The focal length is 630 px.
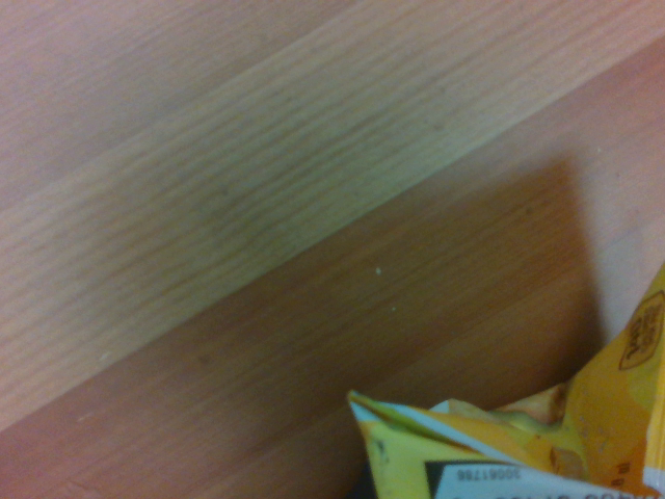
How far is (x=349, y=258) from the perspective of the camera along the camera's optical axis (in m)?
0.14

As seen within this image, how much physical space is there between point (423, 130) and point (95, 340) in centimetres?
8.1

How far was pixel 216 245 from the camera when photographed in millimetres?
130

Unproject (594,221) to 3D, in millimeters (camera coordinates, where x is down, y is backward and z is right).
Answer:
(-5, -145, 60)

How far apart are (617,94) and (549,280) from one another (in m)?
0.04

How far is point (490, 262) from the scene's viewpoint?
14.2 centimetres

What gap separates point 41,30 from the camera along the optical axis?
0.12 m

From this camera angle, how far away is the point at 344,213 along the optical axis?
13.4 centimetres

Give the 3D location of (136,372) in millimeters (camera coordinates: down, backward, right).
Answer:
(27, -133, -41)

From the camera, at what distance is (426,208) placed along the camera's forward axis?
13.7cm

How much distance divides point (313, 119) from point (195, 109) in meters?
0.02

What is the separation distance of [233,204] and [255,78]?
2.6 cm

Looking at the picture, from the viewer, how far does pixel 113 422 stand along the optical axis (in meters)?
0.13

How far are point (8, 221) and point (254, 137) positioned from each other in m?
0.05

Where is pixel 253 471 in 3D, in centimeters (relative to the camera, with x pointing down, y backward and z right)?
(5.1, -14.3, -1.8)

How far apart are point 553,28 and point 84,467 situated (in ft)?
0.45

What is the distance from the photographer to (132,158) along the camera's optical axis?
0.12m

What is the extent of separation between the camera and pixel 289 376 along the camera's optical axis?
13.9 centimetres
